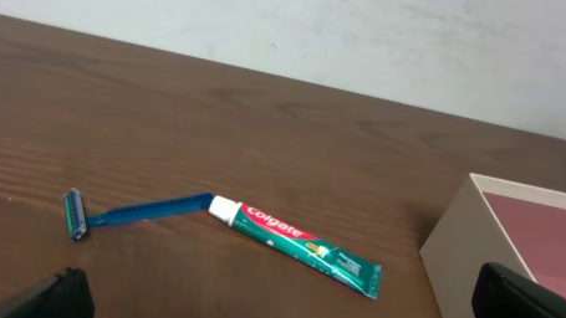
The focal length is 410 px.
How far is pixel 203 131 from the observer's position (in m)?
0.45

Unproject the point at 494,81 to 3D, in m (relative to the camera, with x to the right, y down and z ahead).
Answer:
(0.326, -0.121, 0.625)

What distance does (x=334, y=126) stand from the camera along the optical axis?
52.8 cm

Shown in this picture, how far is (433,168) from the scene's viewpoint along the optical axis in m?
0.50

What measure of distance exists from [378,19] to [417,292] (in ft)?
1.28

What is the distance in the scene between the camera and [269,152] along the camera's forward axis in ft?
1.45

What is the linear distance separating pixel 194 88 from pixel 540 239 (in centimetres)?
40.9

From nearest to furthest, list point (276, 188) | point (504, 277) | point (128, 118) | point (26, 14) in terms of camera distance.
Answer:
point (504, 277) < point (276, 188) < point (128, 118) < point (26, 14)

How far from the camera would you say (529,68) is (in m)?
0.61

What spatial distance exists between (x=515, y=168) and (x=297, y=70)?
335 mm

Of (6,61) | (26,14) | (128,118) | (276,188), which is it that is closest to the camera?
(276,188)

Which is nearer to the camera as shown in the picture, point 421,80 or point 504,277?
point 504,277

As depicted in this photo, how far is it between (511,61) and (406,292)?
1.476 ft

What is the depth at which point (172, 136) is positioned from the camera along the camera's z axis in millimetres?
422

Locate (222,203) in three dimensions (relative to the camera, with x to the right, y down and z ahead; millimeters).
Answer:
(-50, 36, 332)

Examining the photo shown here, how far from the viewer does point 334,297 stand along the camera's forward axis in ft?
1.00

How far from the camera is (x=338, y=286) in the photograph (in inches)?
12.44

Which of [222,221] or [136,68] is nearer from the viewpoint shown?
[222,221]

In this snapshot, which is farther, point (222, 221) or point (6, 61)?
point (6, 61)

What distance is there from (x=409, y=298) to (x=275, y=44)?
40.0 centimetres

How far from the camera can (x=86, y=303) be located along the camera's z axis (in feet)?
0.31

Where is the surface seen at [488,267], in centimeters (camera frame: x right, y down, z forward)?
(4.6, 2.5, 9.3)

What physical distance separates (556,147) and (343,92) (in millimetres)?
356
